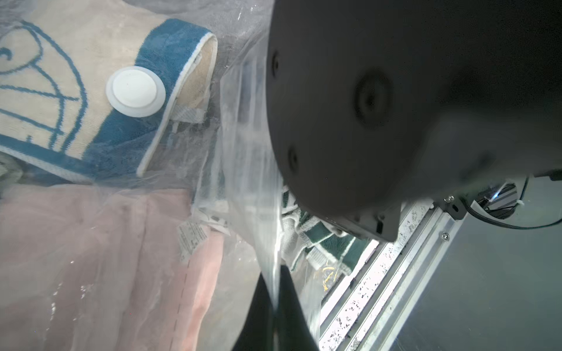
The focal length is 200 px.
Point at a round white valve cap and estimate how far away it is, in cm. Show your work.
Location: (135, 91)
Edge pixels: (108, 80), (164, 103)
Span in pixels = sqrt((164 - 108)**2 + (103 - 80)**2) = 61 px
Physical span ~ 6.9 cm
Distance from the camera = focal length * physical span / span in pixels = 200 * 6.9 / 61 = 22.6 cm
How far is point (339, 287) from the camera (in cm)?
23.9
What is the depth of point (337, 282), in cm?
24.0
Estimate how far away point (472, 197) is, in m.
0.294
